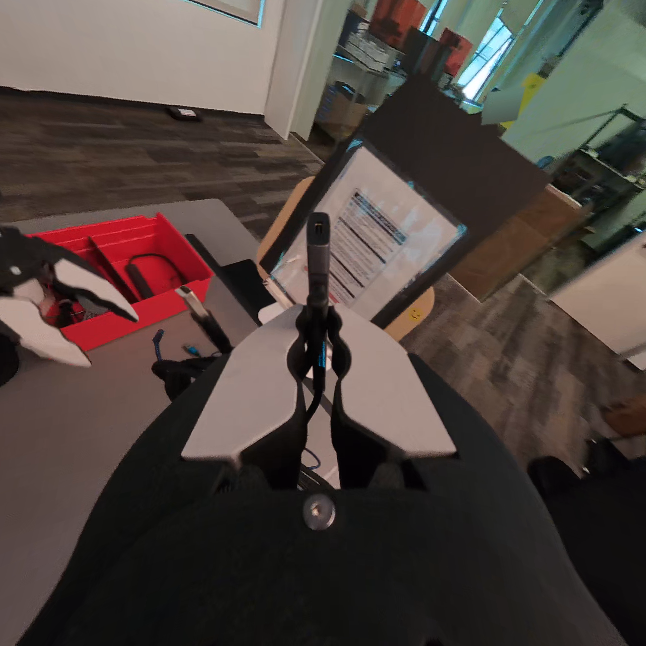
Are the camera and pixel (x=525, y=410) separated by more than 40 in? Yep
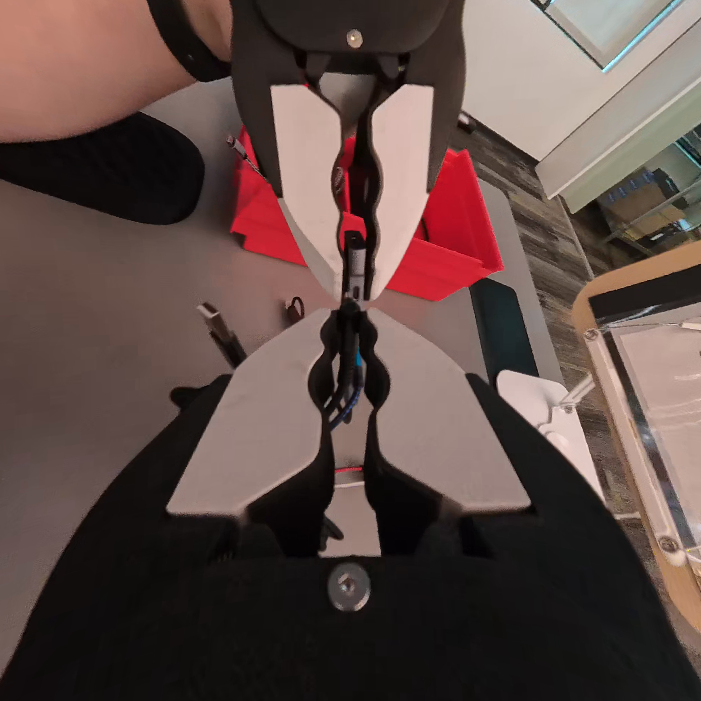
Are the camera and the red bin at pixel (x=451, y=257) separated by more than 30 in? Nope
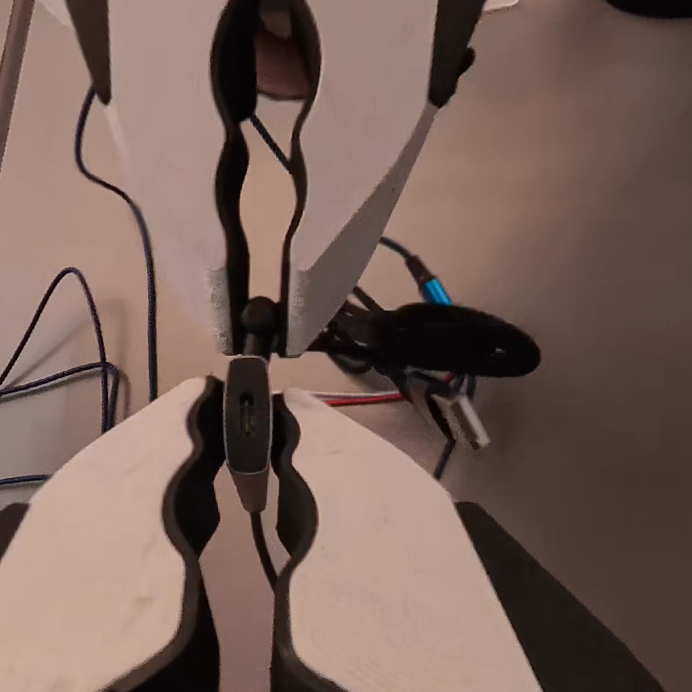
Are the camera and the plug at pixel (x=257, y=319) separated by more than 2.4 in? Yep
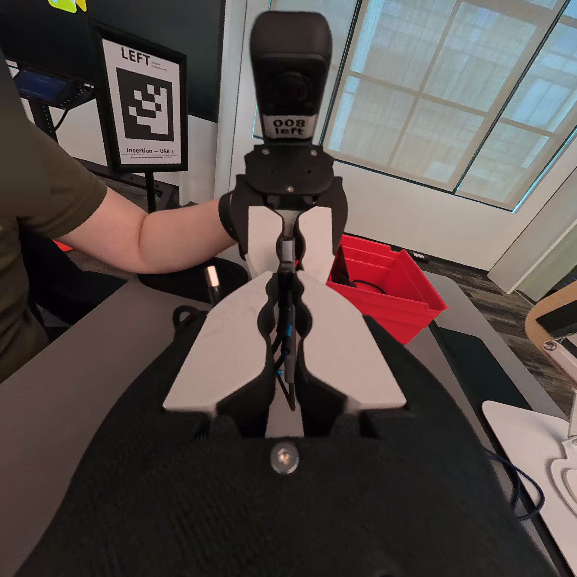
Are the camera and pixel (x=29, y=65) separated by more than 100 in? Nope
